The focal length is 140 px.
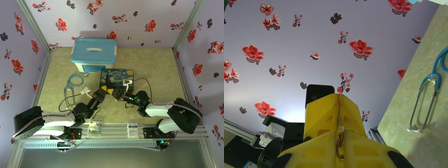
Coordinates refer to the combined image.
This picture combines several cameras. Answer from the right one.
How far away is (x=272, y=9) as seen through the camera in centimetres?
68.2

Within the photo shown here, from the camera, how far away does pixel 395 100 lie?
0.573 m

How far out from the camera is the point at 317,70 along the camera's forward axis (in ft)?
2.267

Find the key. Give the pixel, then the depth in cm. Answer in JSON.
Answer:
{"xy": [338, 118], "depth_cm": 10.0}

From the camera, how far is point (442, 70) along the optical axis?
0.369 m

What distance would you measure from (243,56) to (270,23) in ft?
0.737

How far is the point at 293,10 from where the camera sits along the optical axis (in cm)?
67.7

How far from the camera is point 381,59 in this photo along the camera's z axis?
2.204 feet

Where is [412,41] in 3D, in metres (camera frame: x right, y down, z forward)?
(0.366, -0.210, 0.658)

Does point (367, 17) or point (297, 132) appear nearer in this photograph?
point (297, 132)

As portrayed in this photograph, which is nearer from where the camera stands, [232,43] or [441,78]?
[441,78]

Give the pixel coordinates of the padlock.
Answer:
(339, 147)

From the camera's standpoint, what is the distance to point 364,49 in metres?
0.672

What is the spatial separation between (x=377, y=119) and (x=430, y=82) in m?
0.351

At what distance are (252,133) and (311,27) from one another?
644 millimetres

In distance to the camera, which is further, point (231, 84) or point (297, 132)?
point (231, 84)

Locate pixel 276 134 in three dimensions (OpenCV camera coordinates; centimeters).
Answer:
(-15.8, 13.0, 34.9)

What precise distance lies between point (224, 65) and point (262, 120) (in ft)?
1.161

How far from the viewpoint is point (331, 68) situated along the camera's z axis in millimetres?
687
